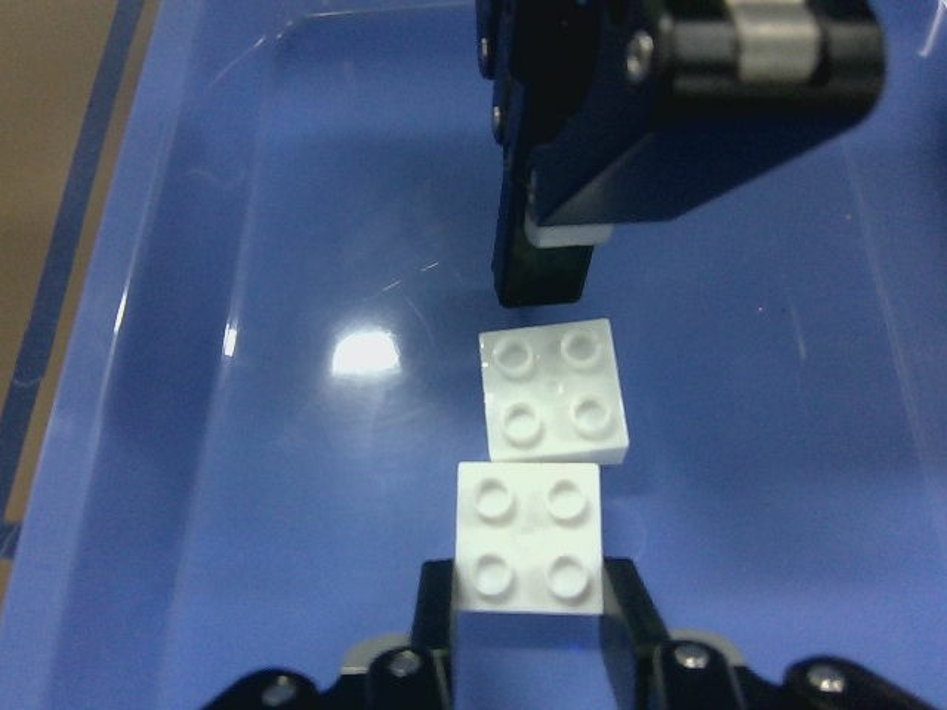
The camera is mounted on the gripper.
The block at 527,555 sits 145mm from the camera.
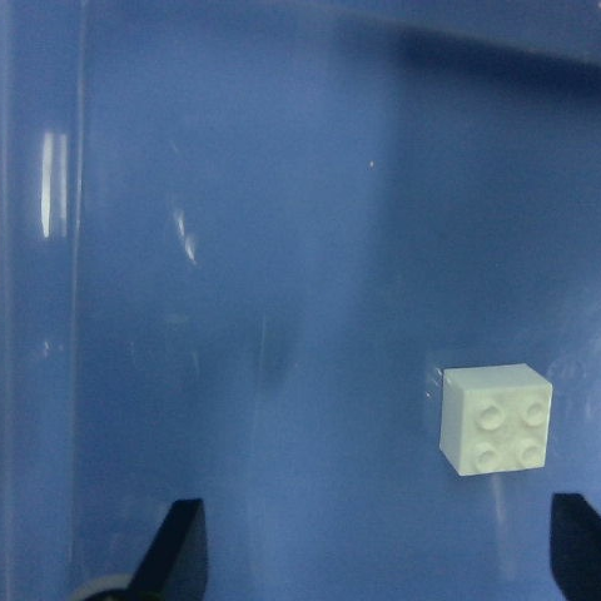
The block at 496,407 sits 190mm from the camera.
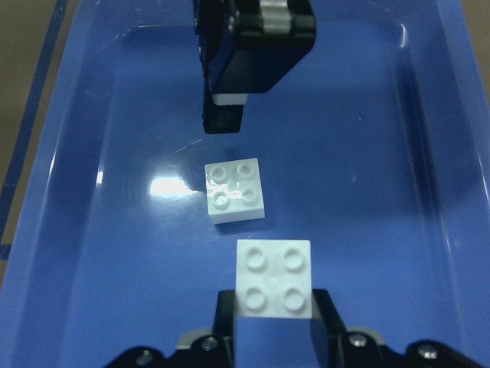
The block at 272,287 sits 146mm from the camera.
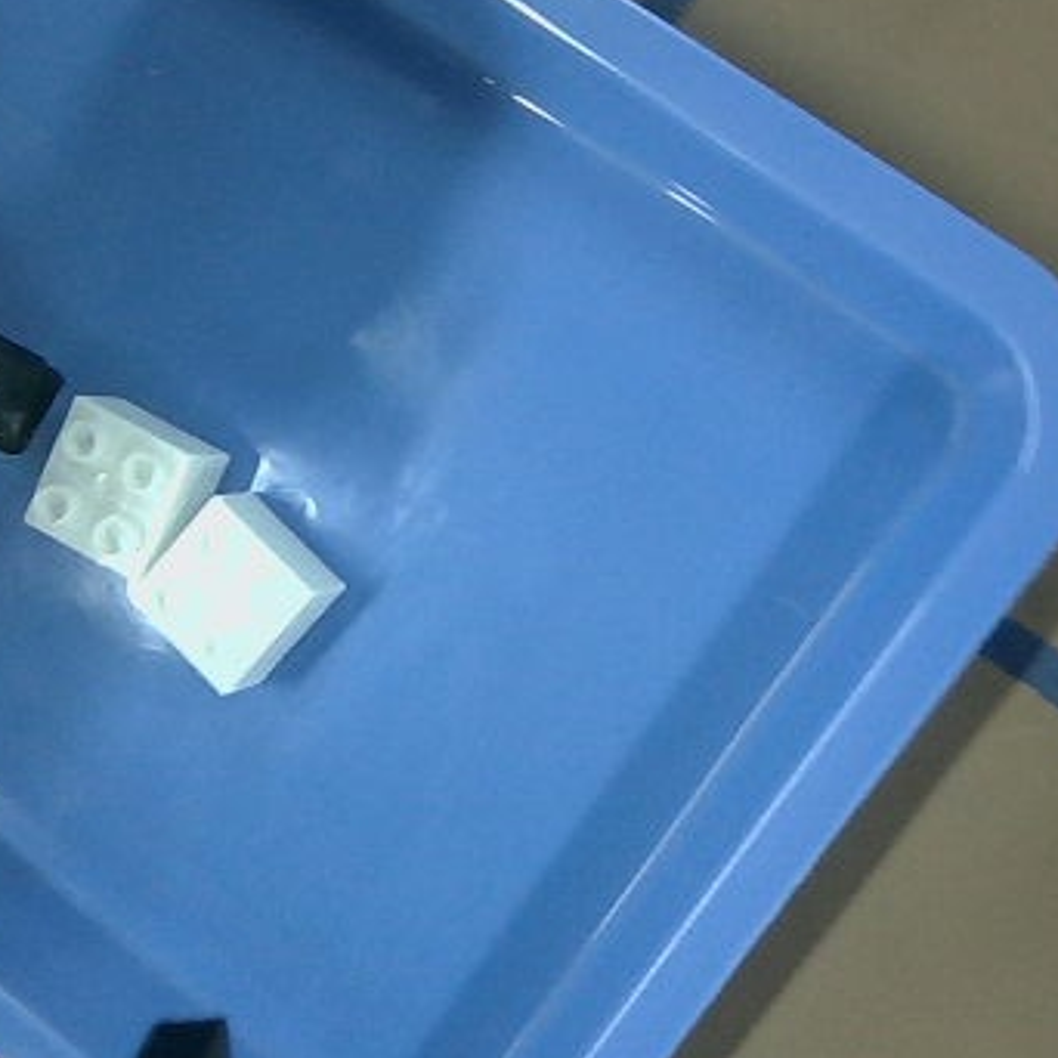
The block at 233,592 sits 311mm from the camera.
